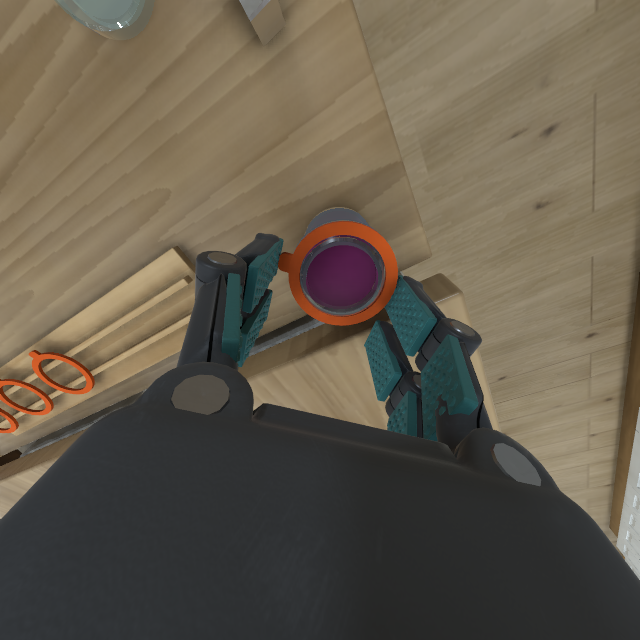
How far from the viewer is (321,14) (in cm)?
13.4

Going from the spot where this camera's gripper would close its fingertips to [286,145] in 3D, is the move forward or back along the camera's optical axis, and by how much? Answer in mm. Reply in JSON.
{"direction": "forward", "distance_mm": 36}

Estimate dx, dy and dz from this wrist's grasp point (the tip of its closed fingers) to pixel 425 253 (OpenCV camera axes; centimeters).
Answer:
(8.2, -4.9, 7.1)

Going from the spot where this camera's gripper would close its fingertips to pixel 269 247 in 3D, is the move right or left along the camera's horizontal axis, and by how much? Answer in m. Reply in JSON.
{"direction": "left", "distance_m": 0.026}

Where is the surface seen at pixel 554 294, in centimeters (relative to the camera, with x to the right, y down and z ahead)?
(106.3, -11.6, 110.7)

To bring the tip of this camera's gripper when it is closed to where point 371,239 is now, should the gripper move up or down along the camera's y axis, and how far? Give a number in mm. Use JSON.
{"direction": "up", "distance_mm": 34}

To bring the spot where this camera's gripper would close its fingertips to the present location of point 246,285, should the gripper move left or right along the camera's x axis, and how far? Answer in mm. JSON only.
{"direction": "left", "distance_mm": 32}

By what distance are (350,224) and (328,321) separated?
5.5 centimetres

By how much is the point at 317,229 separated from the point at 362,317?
0.180 feet

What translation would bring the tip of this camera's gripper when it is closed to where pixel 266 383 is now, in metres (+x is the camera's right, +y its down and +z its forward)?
(-0.051, 0.060, 0.084)

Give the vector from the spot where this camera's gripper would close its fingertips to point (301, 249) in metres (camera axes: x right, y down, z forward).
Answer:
(-0.014, -0.031, -0.005)

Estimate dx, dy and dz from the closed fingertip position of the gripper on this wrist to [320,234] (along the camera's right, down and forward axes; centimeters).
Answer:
(-0.4, -3.7, -1.0)

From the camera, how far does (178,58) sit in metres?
0.14

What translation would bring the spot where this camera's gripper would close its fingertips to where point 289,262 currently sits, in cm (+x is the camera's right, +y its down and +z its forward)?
(-2.0, -2.5, -0.1)

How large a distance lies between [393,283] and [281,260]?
0.06 m

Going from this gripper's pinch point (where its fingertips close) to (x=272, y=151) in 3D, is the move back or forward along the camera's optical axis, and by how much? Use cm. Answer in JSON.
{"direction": "forward", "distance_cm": 3.8}

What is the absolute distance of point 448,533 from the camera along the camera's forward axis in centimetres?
3.0

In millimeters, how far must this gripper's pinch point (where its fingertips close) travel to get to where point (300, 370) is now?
91

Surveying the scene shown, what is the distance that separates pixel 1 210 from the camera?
19.4 cm

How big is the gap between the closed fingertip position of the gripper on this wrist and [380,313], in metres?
0.07
